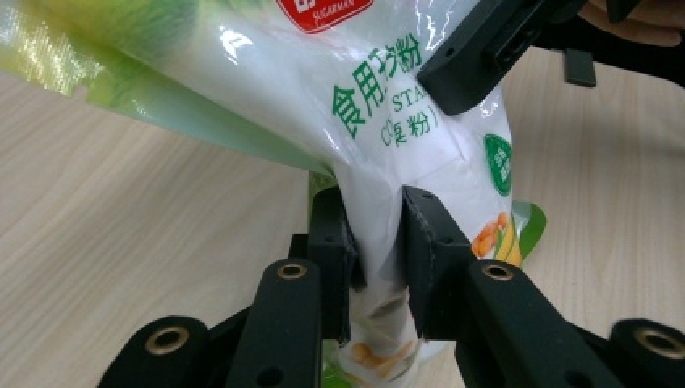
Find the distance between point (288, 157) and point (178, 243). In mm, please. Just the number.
121
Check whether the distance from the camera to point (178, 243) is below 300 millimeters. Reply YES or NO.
YES.
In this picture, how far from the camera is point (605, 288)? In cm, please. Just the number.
17
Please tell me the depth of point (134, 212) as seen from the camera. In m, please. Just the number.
0.19
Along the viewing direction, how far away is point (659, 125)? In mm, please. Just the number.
240
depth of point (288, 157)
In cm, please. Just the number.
9
